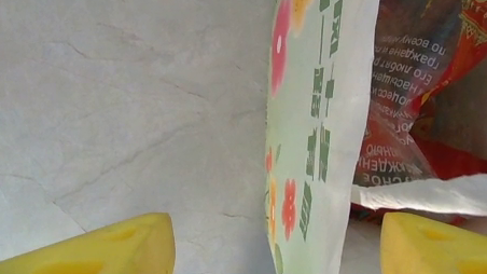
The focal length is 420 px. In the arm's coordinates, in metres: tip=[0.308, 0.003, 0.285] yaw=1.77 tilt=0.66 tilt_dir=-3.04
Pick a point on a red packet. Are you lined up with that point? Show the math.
Red packet: pixel (453, 21)
Going straight down, the gripper lands at: (251, 181)
Error right in the image ≈ 0.094 m
Error up in the image ≈ 0.083 m
Image right, in the arm's axes = (cos(yaw), sin(yaw)) = (cos(1.77), sin(1.77)) = (-0.198, 0.980)
Image up, in the arm's axes = (-sin(yaw), cos(yaw)) = (-0.980, -0.198)
Move = error right × image right + error up × image up = 0.094 × (-0.198, 0.980) + 0.083 × (-0.980, -0.198) = (-0.100, 0.076) m
Target = tip + move = (0.308, 0.003) + (-0.100, 0.076) = (0.208, 0.079) m
Distance to move = √((-0.100)² + 0.076²) = 0.126 m
Lined up (within 0.02 m)? 0.126 ≥ 0.02, so no
